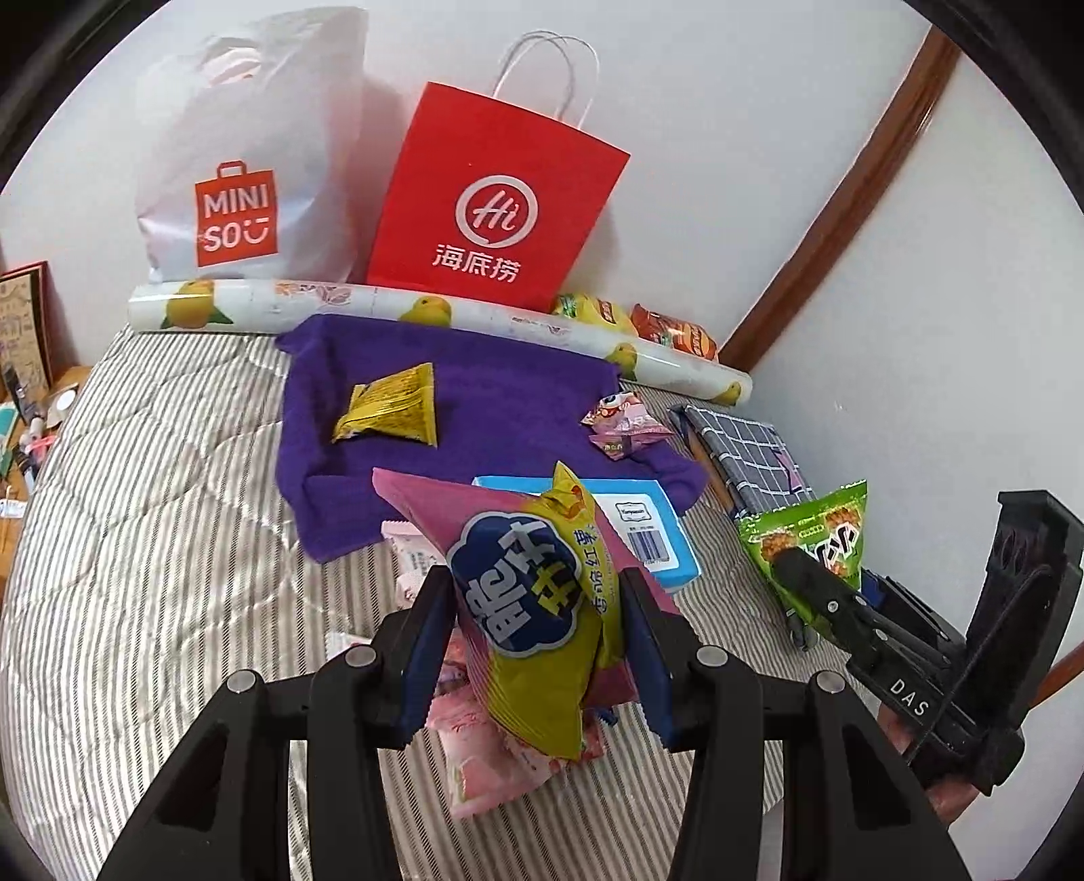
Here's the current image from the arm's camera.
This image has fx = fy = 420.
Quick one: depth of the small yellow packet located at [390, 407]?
11.5 inches
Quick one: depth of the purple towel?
15.9 inches
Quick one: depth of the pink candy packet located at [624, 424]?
15.2 inches
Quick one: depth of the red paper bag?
13.9 inches
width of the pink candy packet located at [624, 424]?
2.4 inches
